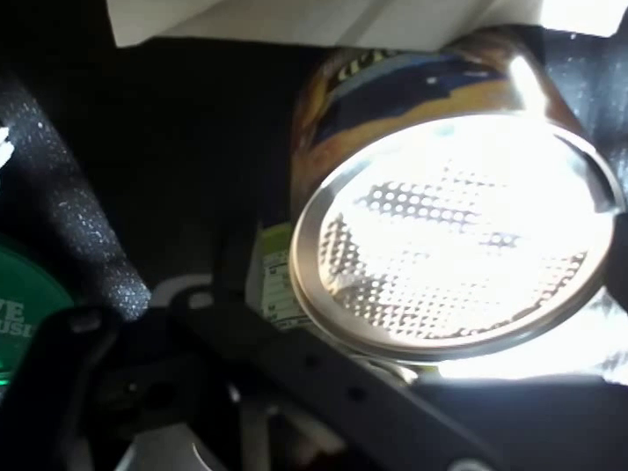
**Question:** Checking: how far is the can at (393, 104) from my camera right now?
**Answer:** 15.0 cm

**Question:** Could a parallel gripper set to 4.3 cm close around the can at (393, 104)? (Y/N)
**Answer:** N

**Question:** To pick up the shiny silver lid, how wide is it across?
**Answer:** 8.0 cm

